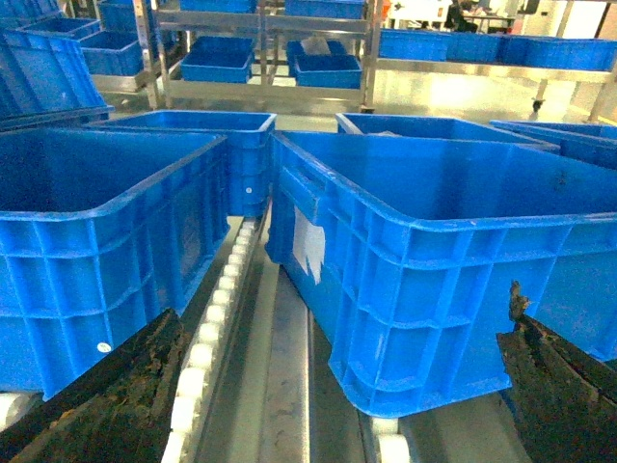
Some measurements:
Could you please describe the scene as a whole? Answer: The scene appears to be a storage area with metal framing, in which open blue bins stand in the foreground and more blue containers are visible behind them. Rows of pale rollers run away from the camera beneath and between the bins. Dark gripper fingers are visible at the lower left and lower right.
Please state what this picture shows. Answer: The picture shows a number of blue plastic containers, some of them resting on tracks fitted with pale rollers.
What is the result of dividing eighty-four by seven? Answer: Twelve
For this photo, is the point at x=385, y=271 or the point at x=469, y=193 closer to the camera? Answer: point at x=385, y=271
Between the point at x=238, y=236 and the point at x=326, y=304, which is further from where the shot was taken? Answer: point at x=238, y=236
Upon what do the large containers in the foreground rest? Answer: Tracks with pale rollers
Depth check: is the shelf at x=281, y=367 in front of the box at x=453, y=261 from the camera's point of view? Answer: nope
